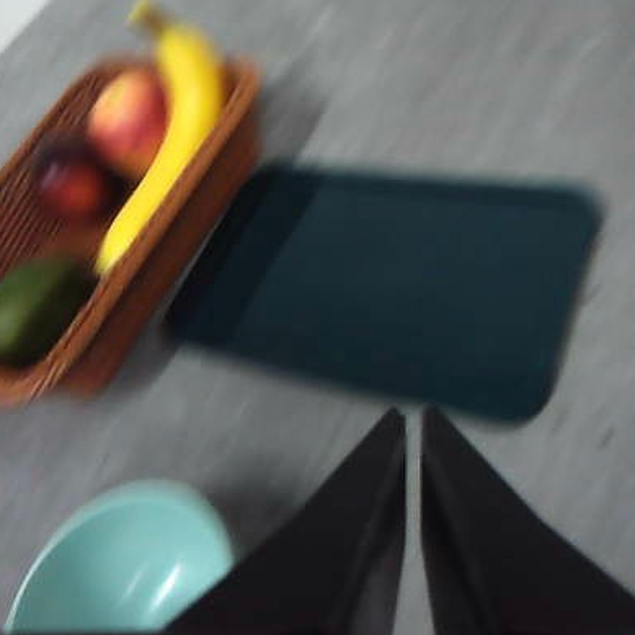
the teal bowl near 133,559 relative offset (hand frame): 15 cm left, then 22 cm down, then 20 cm forward
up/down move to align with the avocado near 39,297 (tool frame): 13 cm down
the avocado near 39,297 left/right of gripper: left
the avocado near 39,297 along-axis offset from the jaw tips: 34 cm
